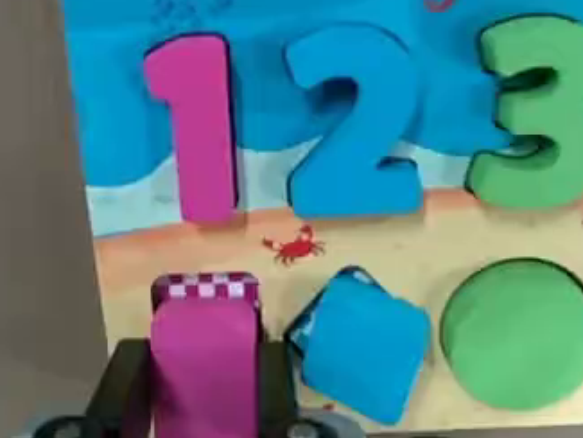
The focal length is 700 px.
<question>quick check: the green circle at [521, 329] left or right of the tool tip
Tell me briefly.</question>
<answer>Right, no doubt.</answer>
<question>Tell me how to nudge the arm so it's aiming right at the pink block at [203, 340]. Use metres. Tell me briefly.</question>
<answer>Move the gripper 0.001 m to the right and 0.013 m up.</answer>
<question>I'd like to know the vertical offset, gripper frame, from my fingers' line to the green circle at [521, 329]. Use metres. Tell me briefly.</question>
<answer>Estimate: 0.011 m up.</answer>
